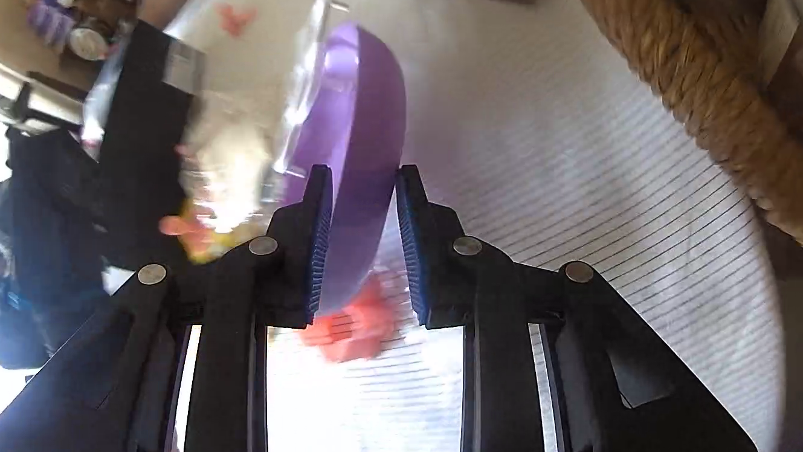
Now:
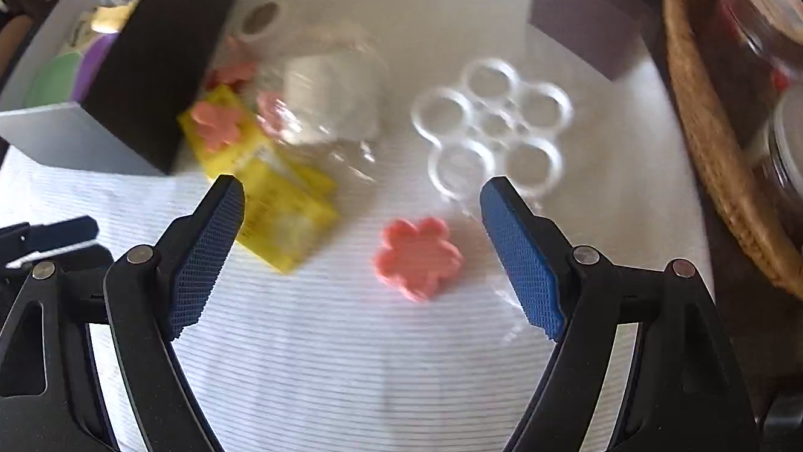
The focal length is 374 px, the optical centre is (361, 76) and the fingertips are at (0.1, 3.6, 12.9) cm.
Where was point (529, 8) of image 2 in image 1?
out of view
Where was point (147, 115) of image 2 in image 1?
[147, 237]
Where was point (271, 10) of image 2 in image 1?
[203, 102]
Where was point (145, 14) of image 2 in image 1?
[116, 155]
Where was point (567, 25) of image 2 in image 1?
out of view
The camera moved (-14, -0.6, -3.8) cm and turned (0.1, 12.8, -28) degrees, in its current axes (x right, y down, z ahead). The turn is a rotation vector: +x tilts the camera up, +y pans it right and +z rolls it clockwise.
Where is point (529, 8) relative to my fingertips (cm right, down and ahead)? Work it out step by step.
Same point in image 1: out of view, so can't triangulate
Depth by eye ≈ 29.7 cm
Right of the camera ≈ 14.6 cm
Down from the camera ≈ -5.9 cm
Offset = (right, down, depth) − fingertips = (14.6, -5.9, 29.7) − (0.1, 3.6, 12.9) = (14.5, -9.5, 16.8) cm
Between the fingers? no
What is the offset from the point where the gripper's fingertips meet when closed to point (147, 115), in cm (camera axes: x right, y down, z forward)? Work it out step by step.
Same point in image 1: (147, 237)
Lens distortion: too large to triangulate
Depth by eye ≈ 27.8 cm
Right of the camera ≈ -18.1 cm
Down from the camera ≈ 3.3 cm
Offset = (right, down, depth) − fingertips = (-18.1, 3.3, 27.8) − (0.1, 3.6, 12.9) = (-18.2, -0.3, 14.9) cm
Between the fingers? no
